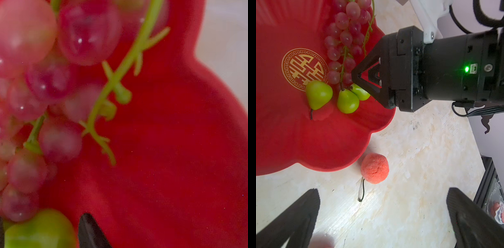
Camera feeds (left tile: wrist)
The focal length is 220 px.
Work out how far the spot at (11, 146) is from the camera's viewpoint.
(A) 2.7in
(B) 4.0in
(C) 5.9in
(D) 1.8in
B
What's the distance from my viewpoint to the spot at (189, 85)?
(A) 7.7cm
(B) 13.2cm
A
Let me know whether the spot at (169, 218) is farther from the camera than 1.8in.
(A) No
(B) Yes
B
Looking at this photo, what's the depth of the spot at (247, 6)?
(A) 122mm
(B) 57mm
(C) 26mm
A
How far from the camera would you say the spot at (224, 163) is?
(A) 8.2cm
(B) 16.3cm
A
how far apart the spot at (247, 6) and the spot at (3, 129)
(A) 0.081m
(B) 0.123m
B
